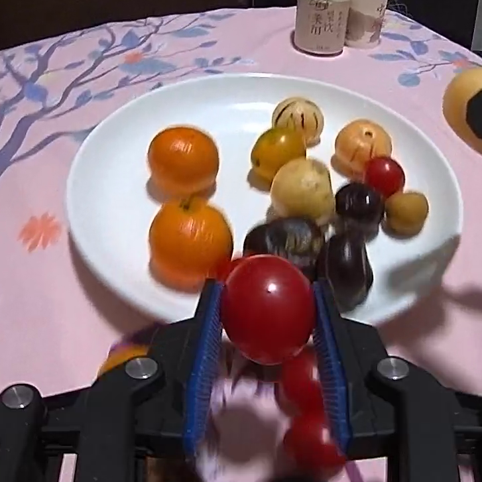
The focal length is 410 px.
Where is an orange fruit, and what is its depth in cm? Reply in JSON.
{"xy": [191, 241], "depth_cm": 20.0}
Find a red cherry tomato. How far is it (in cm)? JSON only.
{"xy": [309, 444], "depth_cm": 14.2}
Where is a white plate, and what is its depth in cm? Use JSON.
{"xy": [111, 207], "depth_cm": 25.0}
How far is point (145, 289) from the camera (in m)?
0.195
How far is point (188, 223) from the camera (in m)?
0.202
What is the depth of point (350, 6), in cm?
48.6
